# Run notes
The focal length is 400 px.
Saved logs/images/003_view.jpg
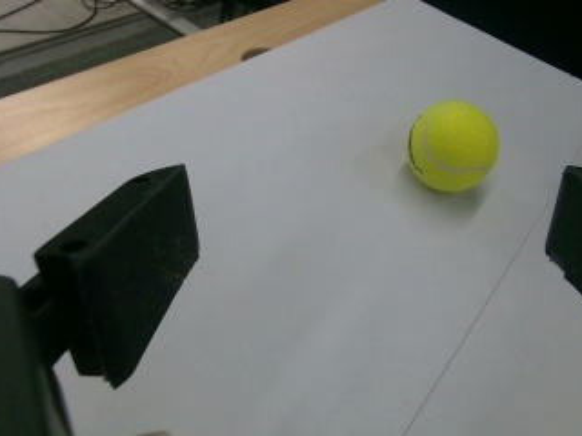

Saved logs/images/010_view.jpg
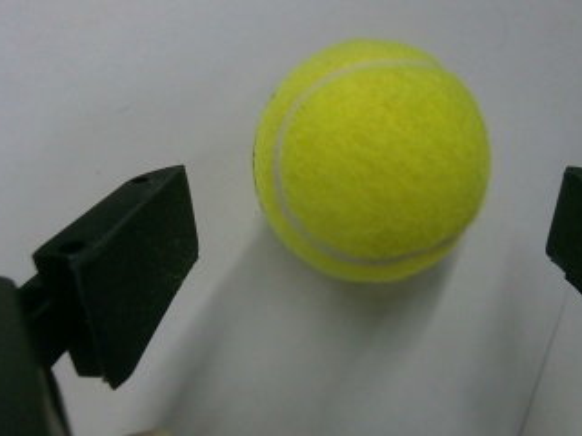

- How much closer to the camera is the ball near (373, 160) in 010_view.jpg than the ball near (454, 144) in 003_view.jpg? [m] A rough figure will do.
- 0.18 m.
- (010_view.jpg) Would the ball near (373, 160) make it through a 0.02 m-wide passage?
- No.
